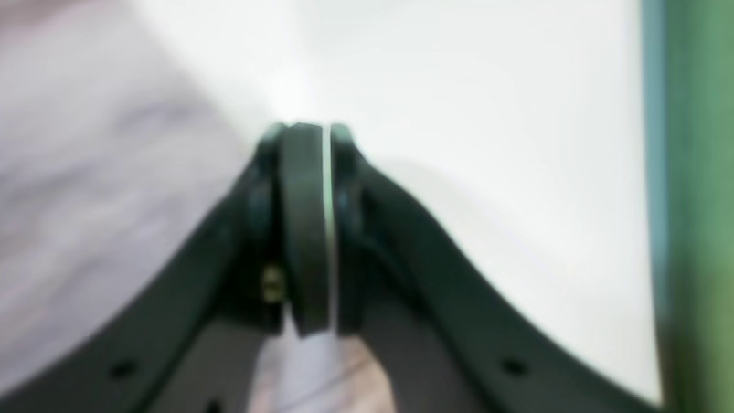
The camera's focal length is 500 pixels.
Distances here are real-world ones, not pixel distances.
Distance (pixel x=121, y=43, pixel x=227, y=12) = 29 millimetres
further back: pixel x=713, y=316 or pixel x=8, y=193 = pixel x=713, y=316
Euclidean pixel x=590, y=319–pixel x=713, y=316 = 41 millimetres
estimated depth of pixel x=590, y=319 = 155 millimetres
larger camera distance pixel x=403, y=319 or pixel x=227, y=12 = pixel x=227, y=12
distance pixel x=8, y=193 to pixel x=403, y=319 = 102 millimetres
